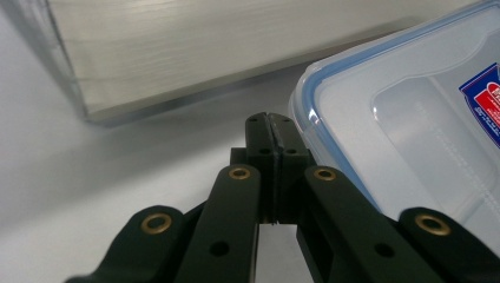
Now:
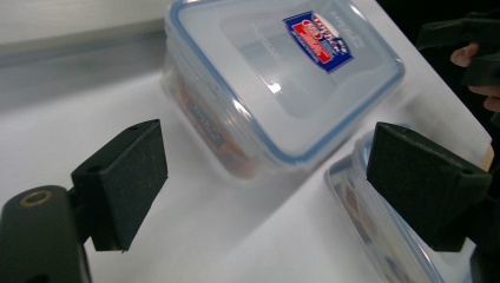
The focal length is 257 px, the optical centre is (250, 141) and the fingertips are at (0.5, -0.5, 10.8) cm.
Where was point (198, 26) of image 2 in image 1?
[341, 111]
